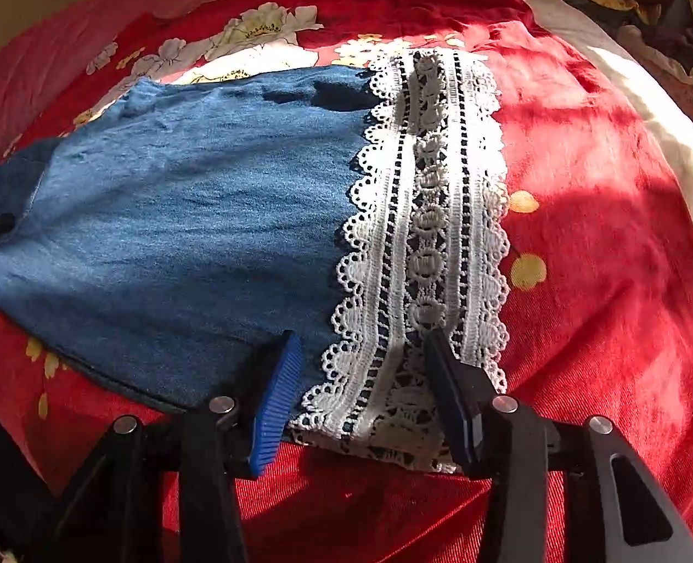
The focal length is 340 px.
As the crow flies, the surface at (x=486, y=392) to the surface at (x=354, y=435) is 46 mm.
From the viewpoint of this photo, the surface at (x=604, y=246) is 127 mm away.
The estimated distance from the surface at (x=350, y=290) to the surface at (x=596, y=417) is 96 mm.
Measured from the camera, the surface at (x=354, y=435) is 103 mm away.
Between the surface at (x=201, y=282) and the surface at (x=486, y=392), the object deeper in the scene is the surface at (x=201, y=282).
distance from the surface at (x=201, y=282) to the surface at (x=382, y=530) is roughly 125 mm
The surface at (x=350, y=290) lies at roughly 129 mm from the camera.
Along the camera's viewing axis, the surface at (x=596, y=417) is 65 mm out.
